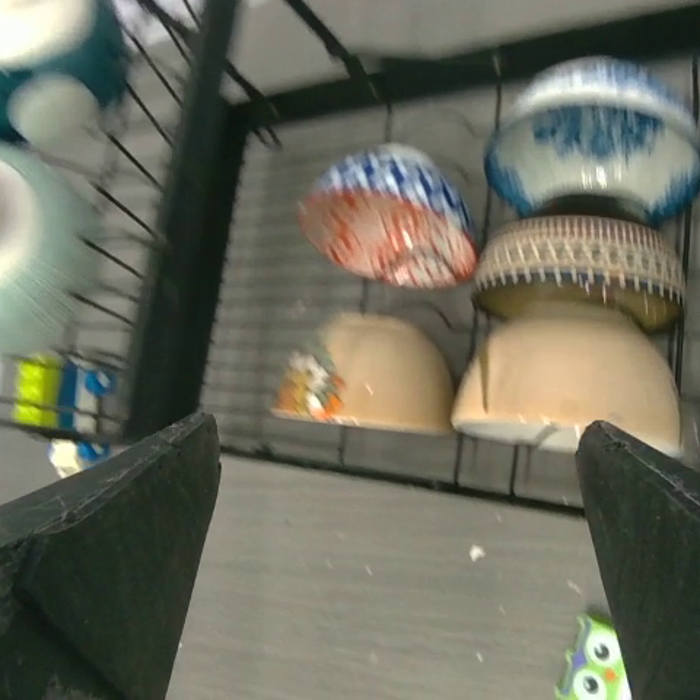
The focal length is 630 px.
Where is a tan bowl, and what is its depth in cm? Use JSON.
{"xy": [368, 378], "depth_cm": 33.9}
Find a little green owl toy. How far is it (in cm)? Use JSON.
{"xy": [600, 652], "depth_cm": 34.3}
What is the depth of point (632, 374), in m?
0.281
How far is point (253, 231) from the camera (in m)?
0.556
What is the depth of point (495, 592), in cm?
39.5
